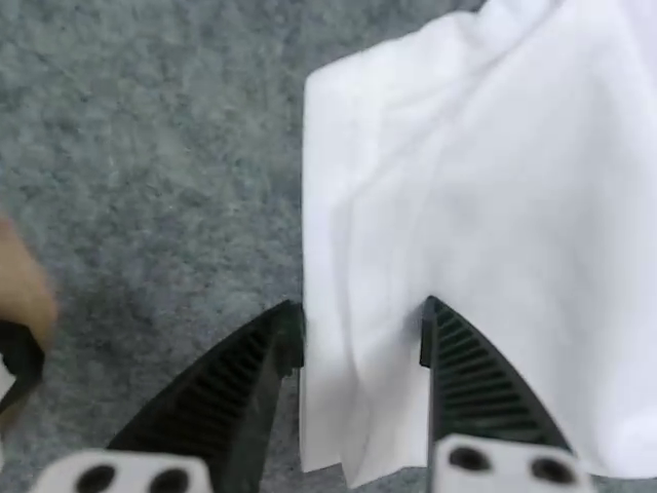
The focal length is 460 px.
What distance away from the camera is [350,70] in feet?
0.29

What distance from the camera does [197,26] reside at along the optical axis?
0.08 m

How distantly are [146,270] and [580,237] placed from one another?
103 mm

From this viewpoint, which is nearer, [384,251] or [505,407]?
[505,407]

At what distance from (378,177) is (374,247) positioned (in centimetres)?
1.7

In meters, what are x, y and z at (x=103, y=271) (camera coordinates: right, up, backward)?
(-0.050, -0.007, -0.106)

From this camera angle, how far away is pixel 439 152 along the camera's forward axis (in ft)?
0.33

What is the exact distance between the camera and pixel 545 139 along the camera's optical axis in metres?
0.10

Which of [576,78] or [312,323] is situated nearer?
[576,78]

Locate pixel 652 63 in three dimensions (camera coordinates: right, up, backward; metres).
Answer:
(0.066, 0.036, -0.093)

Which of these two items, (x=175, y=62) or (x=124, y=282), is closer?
(x=175, y=62)

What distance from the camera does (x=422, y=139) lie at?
97mm

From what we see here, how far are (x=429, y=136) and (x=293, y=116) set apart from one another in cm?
2.9

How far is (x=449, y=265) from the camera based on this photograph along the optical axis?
0.375ft

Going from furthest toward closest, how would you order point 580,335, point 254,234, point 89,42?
point 580,335 > point 254,234 > point 89,42

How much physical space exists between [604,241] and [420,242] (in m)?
0.04

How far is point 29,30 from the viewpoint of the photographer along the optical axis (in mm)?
80

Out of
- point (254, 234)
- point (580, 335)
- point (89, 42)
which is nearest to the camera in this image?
point (89, 42)

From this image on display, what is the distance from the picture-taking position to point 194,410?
0.09m

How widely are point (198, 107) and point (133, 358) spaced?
0.220 feet

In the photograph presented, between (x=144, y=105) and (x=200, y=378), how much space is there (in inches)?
2.16

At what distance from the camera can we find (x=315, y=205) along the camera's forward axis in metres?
0.10

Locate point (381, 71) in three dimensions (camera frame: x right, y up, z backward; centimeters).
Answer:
(1.1, 3.2, -9.0)
